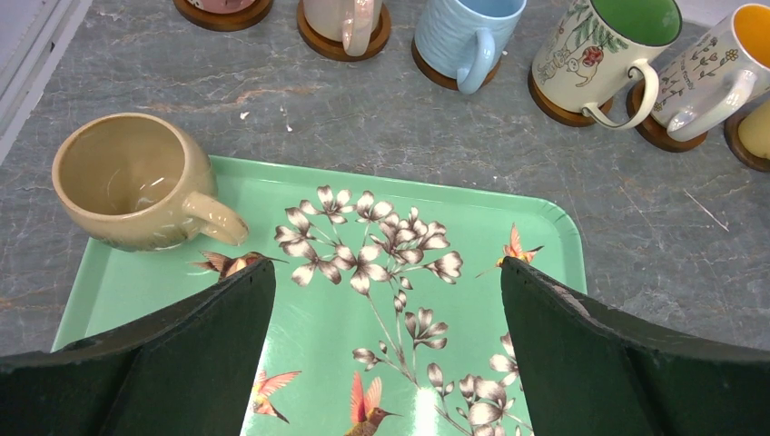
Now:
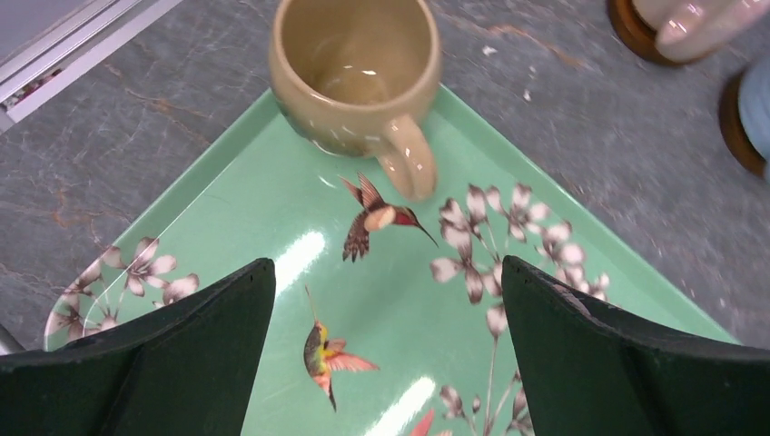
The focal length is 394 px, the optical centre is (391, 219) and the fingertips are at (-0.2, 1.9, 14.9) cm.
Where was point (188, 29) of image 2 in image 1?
out of view
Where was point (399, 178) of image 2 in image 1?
[221, 234]
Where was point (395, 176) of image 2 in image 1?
[221, 235]
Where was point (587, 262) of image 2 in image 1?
[396, 208]
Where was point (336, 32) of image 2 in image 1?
[116, 168]
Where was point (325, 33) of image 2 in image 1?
[106, 173]
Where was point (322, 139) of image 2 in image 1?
[149, 242]
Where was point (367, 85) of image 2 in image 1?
[166, 189]
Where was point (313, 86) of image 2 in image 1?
[119, 213]
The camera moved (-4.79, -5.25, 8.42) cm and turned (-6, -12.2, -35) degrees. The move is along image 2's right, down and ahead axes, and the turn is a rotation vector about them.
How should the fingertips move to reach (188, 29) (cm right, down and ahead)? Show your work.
Same point in image 1: out of view, so can't triangulate
Estimated depth ≈ 28.6 cm
Right of the camera ≈ -14.9 cm
Down from the camera ≈ -14.0 cm
Offset = (right, down, depth) - fingertips = (-14.9, -14.0, 28.6) - (-0.2, 1.9, 14.9) = (-14.7, -15.9, 13.7) cm
Between the fingers? no
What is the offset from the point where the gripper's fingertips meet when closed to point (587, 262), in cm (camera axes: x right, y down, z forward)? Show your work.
Same point in image 1: (396, 208)
Lens distortion: small
Without the rotation = (396, 208) rotated by (6, 12.2, 35) degrees = (495, 199)
Disparity in x = 495 - 587 = -92 px
Pixels from centre = 495 - 391 = 104 px
Depth = (focal length × move right - pixels from centre × move ahead) / disparity = (394 × (-4.79) - 104 × 8.42) / (-92) = (-1887.26 - 875.68) / (-92) = -2762.94 / (-92) = 30.0 cm
Right of the camera = (x - centre x) × depth / focal length = (587 - 391) × 30.0 / 394 = 14.9 cm
Down from the camera = (y - centre y) × depth / focal length = (262 - 219) × 30.0 / 394 = 3.3 cm
Offset = (right, down, depth) - fingertips = (14.9, 3.3, 30.0) - (-0.2, 1.9, 14.9) = (15.1, 1.4, 15.1) cm
Between the fingers? no
